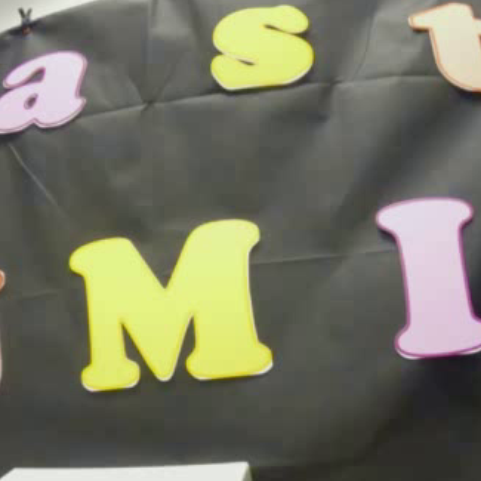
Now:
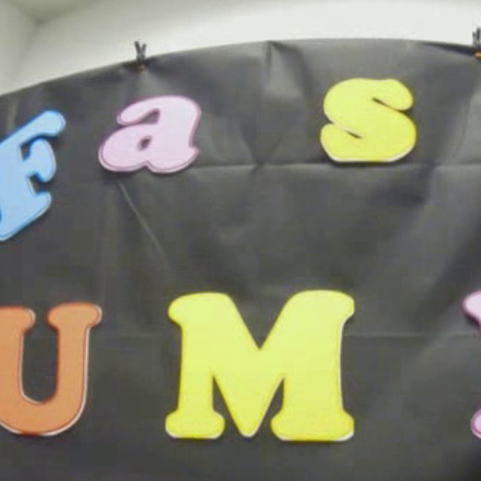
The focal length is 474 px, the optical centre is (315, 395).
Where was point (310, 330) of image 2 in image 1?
[215, 263]
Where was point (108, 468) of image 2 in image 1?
[32, 433]
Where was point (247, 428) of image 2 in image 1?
[163, 372]
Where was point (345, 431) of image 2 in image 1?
[263, 363]
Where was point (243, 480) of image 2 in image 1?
[165, 427]
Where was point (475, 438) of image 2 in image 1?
[402, 359]
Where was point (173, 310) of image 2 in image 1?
[74, 261]
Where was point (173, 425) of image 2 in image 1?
[89, 379]
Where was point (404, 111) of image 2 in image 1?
[300, 34]
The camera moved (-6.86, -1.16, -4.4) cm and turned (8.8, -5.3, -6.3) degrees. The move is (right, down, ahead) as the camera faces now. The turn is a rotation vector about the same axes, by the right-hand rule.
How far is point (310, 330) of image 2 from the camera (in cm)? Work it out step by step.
Match in image 1: (215, 263)
Lens distortion: too large to triangulate
Depth: about 85.2 cm
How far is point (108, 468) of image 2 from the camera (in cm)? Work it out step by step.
Match in image 1: (32, 433)
Lens distortion: too large to triangulate
Depth: about 89.1 cm
